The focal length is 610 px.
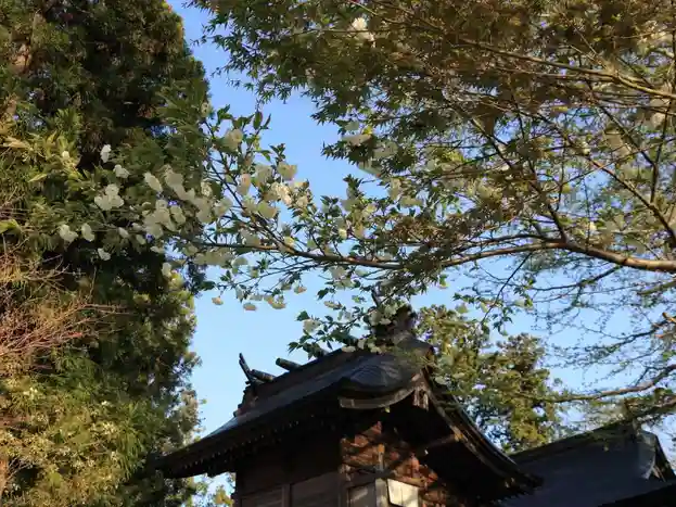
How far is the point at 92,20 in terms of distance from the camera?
36.3 ft

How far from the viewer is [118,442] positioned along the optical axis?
29.2 ft

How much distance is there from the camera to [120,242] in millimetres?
4108

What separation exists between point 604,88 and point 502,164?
81cm

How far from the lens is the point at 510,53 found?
3130 millimetres

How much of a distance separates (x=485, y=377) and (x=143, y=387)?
8420 mm

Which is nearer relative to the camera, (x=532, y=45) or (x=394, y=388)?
(x=532, y=45)

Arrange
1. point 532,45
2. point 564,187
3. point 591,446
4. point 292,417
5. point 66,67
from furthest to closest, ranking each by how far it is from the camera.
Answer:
point 591,446, point 66,67, point 292,417, point 564,187, point 532,45

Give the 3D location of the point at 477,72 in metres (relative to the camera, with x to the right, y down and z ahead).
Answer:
(0.76, -0.98, 3.27)

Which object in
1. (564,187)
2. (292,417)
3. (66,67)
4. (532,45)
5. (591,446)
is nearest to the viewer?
(532,45)

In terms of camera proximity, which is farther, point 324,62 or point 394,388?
point 394,388

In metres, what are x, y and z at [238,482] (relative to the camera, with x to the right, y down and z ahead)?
(-1.50, 3.44, 9.13)

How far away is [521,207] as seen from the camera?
3.79 m

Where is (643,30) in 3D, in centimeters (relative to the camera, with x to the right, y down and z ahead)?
(157, -114, 308)

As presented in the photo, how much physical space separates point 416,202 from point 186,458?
6.04m

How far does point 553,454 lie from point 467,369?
10054 mm

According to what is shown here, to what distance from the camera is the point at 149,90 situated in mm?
11257

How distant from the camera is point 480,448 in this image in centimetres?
914

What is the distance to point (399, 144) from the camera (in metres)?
4.11

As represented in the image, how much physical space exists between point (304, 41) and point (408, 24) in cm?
68

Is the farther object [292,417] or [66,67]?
[66,67]

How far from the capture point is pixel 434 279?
14.4 feet

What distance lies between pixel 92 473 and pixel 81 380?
4.41 feet
